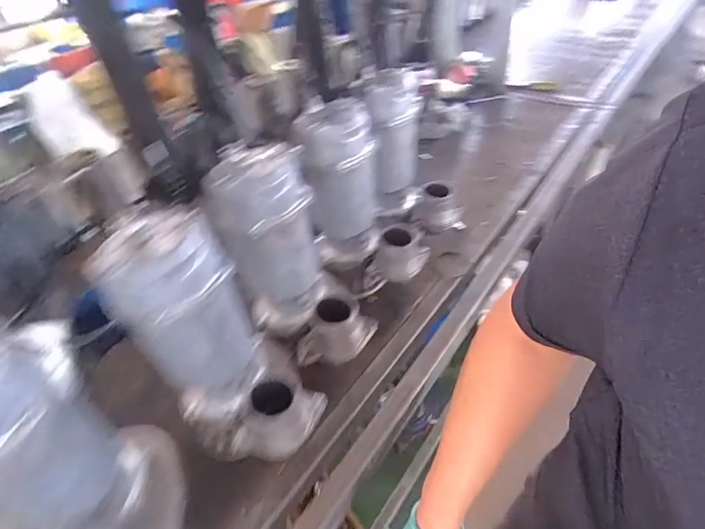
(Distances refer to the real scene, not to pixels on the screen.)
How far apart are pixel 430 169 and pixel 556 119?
56.2 cm

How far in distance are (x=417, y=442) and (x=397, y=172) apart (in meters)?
0.963

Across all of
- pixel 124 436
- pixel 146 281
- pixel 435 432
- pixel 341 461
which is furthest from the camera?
pixel 435 432

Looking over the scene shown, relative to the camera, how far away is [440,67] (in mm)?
1534

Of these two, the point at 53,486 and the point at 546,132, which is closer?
the point at 53,486

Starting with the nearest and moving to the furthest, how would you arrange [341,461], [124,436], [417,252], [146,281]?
[146,281] < [124,436] < [341,461] < [417,252]

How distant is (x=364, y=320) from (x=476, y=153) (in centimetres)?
88.4

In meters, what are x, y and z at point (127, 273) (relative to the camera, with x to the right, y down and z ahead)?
(-0.238, 0.009, 0.413)

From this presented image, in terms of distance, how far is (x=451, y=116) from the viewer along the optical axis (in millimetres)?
1416

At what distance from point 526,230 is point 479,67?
1.040m

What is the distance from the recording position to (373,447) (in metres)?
0.686

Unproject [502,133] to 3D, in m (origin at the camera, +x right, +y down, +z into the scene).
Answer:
(0.547, -0.479, 1.397)

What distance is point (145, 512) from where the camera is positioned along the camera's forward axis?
496mm

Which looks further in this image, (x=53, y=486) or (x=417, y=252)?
(x=417, y=252)

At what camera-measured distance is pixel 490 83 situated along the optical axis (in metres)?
1.652

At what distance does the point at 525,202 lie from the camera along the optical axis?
3.538ft

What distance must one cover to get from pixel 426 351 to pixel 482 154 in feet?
2.711

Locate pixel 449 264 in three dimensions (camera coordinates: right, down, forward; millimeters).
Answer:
(226, -2, 898)

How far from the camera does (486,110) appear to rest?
1.460m

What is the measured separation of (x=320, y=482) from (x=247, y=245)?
403 mm

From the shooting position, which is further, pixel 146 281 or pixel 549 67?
pixel 549 67

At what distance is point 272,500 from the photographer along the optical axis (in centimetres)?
61.5

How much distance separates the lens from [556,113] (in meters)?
1.439
